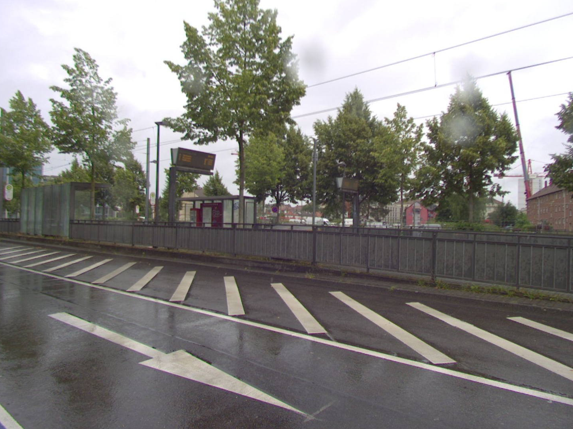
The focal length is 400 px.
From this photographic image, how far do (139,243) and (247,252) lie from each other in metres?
5.70

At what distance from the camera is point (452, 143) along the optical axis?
27989mm

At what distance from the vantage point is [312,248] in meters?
9.45

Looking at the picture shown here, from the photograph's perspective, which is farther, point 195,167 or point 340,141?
point 340,141

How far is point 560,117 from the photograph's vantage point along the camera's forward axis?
26178 mm

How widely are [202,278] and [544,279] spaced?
8.91m

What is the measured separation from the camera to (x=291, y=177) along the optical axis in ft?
129

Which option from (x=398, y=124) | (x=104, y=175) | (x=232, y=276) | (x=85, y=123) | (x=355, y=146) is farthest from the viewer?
(x=104, y=175)

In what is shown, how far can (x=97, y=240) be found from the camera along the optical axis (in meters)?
16.8

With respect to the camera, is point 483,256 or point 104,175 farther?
point 104,175

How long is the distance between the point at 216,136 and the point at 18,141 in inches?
696

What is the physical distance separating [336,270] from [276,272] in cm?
150

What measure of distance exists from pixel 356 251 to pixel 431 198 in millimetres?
24657

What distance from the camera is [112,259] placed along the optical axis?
14249 mm

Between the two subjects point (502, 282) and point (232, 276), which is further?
point (232, 276)

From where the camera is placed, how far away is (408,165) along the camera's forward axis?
1972 centimetres

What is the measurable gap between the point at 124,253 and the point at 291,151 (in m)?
26.5

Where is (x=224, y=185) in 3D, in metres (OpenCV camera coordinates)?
(-7.67, -3.51, 48.94)

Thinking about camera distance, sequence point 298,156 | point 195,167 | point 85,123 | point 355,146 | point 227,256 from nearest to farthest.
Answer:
point 227,256 → point 195,167 → point 85,123 → point 355,146 → point 298,156

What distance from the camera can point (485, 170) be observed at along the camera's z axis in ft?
98.8

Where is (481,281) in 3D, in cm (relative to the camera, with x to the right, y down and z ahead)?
(345, 115, 703)

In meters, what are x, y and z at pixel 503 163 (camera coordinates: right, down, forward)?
(15.38, -3.48, 27.94)

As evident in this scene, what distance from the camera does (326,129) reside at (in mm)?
34344
